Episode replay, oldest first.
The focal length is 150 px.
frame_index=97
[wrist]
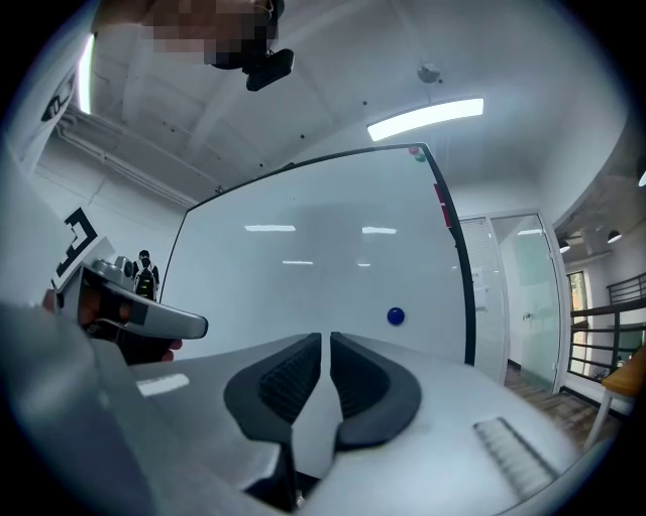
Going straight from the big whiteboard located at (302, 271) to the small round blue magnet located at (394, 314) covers twenty centimetres.
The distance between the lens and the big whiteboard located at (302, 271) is thirty-three centimetres.
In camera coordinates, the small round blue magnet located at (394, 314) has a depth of twenty-four centimetres.
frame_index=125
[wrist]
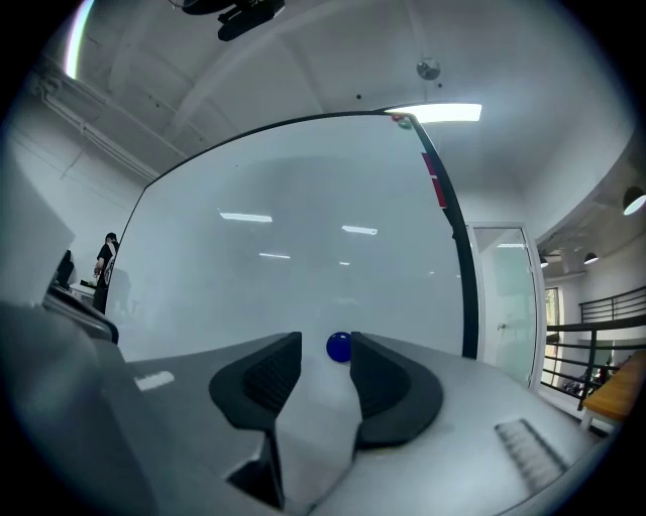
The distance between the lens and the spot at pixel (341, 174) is twenty-one centimetres.
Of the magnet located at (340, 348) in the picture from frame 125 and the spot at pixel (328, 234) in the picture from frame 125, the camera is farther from the spot at pixel (328, 234) in the picture from frame 125.
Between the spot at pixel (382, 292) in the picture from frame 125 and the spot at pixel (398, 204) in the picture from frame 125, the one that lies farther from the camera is the spot at pixel (398, 204) in the picture from frame 125.
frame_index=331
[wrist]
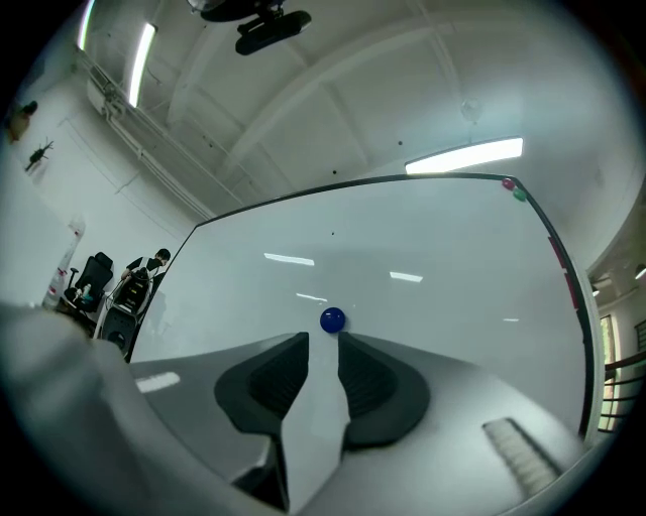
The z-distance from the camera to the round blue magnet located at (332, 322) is sixteen centimetres.
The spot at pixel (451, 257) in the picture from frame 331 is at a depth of fifteen centimetres.
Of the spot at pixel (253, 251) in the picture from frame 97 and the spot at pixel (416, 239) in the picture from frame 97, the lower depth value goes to the spot at pixel (416, 239) in the picture from frame 97.
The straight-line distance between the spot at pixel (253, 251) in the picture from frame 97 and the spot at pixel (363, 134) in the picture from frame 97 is two hundred twenty-six centimetres.
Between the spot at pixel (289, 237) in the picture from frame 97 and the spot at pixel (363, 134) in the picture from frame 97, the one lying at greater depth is the spot at pixel (363, 134) in the picture from frame 97.
